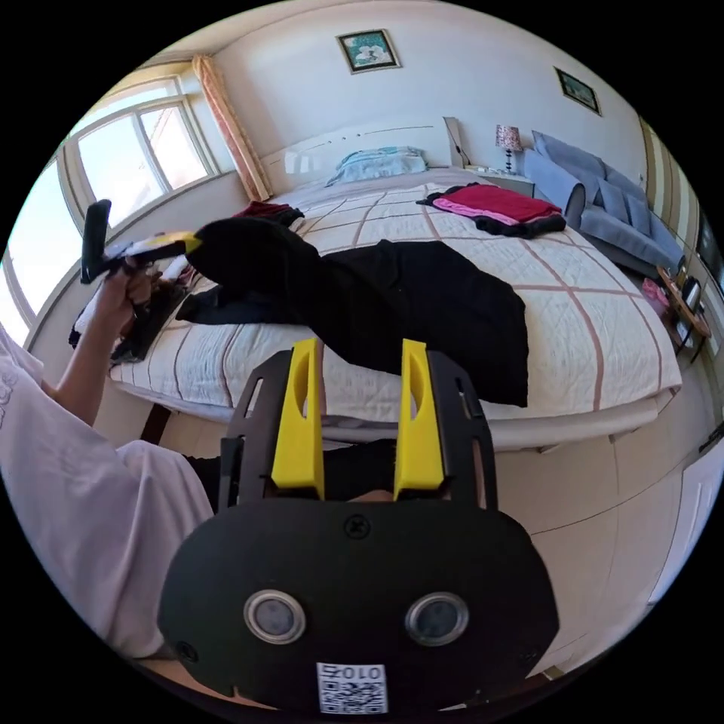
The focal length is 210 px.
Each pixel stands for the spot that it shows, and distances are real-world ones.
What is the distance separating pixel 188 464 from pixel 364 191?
1.404 meters

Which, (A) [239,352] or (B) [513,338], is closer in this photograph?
(B) [513,338]

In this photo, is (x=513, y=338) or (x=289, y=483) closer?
(x=289, y=483)

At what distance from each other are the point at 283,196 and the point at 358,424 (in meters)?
2.421

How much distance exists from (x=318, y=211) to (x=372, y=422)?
991mm

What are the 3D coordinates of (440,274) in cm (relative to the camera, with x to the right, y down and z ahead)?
(11.3, -13.4, 27.4)

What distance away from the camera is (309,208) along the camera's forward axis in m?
0.924

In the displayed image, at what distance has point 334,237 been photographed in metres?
0.533

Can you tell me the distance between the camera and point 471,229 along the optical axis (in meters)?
0.420

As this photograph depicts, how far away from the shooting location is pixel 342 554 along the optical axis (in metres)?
0.039

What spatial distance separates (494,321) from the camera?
22.5cm

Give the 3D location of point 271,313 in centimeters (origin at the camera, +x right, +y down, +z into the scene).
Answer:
(-15.8, -9.5, 34.0)

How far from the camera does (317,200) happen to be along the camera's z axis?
1071 millimetres

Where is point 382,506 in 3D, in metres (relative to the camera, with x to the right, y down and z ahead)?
(0.005, 0.036, 0.048)

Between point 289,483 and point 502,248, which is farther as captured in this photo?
point 502,248

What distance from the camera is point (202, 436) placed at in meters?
1.014

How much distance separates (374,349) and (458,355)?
0.099m

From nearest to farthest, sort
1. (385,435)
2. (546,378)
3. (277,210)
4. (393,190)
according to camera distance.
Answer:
(546,378), (385,435), (277,210), (393,190)

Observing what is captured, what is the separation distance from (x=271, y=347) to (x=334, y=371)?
4.68 inches

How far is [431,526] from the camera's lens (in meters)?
0.043

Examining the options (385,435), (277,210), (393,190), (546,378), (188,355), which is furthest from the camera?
(393,190)

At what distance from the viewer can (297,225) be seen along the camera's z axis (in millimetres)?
655

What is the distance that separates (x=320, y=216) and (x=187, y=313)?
2.120 ft
